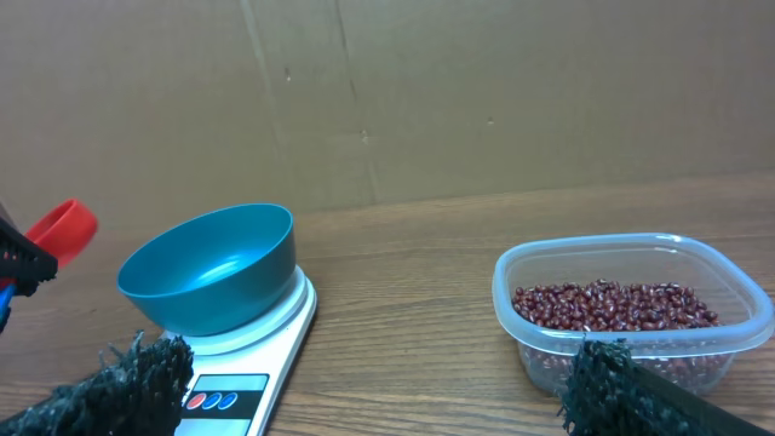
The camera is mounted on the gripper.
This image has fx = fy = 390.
Q: How far does the arm still need to advance before the fingertips are even with the white scale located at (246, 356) (millimetres)?
A: 189
Q: Is the bowl located at (202, 290) beyond where the jaws end up after a 100mm advance along their pointing direction? Reply YES or NO.
A: YES
Q: how far left or right do the fingers have to go to be in line with the bowl located at (202, 290)
In millimetres, please. Count left as positive.
A: 145
Q: Should the hand be moved left or right to match up with the white scale?
A: left
